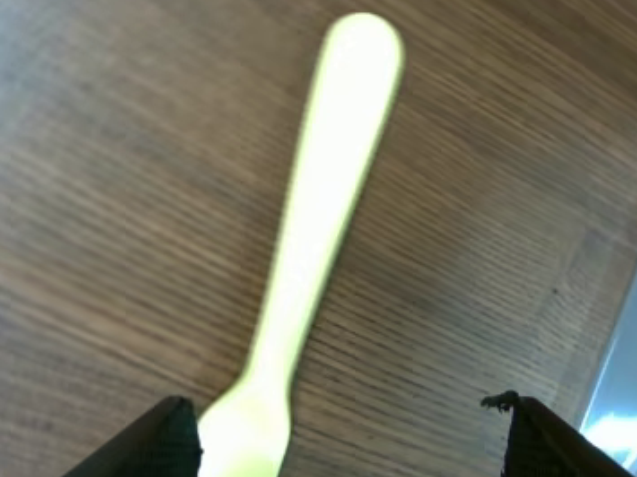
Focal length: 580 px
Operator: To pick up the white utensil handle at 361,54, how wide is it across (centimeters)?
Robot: 1.8 centimeters
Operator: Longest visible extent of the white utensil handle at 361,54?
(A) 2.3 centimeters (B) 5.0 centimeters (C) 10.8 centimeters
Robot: (C)
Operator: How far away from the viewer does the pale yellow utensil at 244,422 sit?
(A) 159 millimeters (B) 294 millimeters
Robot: (A)
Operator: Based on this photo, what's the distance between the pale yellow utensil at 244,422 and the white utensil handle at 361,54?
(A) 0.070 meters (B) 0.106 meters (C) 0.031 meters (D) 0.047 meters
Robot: (B)
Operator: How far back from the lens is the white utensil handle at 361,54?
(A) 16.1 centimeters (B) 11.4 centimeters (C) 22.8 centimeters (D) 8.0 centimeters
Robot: (A)
